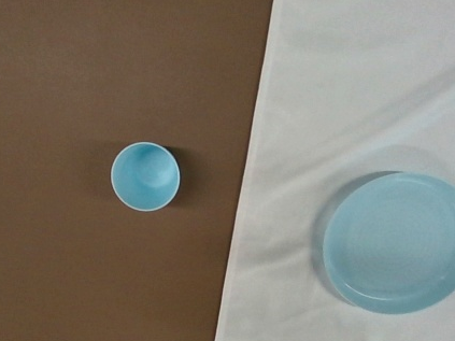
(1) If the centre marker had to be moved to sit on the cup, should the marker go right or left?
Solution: Left.
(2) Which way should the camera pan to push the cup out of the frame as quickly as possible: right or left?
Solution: Right.
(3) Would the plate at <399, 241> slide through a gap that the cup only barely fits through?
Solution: No.
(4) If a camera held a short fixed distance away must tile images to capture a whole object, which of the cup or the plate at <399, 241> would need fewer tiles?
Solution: The cup.
